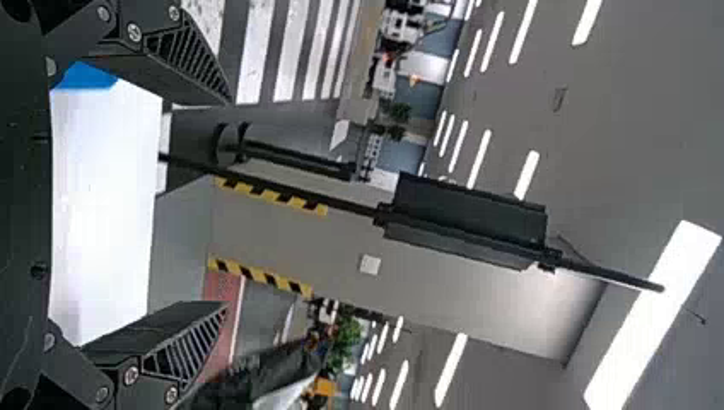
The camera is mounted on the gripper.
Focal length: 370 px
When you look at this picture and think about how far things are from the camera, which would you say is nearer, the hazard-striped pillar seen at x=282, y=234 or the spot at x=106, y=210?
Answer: the spot at x=106, y=210
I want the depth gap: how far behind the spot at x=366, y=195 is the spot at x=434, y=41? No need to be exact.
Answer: 8.1 m
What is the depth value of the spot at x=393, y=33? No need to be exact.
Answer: 7.9 m
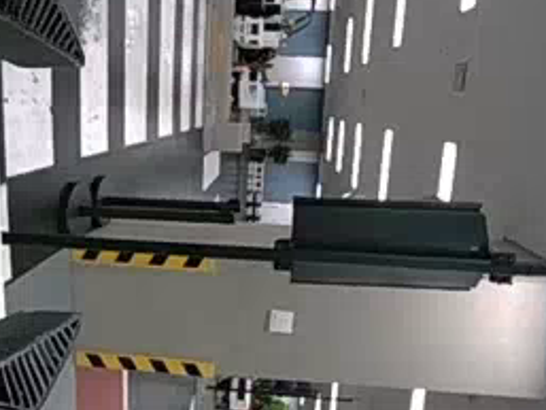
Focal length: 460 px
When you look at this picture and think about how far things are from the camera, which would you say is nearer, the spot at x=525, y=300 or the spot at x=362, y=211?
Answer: the spot at x=362, y=211
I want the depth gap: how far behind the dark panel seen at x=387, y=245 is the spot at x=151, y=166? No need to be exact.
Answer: 2.2 m
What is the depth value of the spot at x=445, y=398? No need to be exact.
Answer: 4.0 m
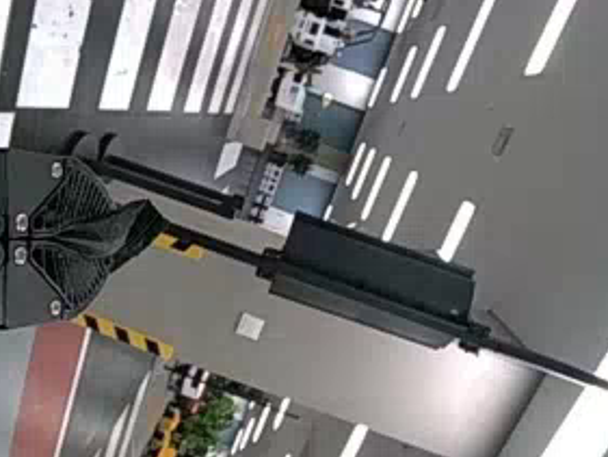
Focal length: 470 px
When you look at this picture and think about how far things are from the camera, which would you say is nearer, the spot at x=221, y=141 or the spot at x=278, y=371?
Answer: the spot at x=278, y=371
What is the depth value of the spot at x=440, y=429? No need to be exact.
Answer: 2.5 m
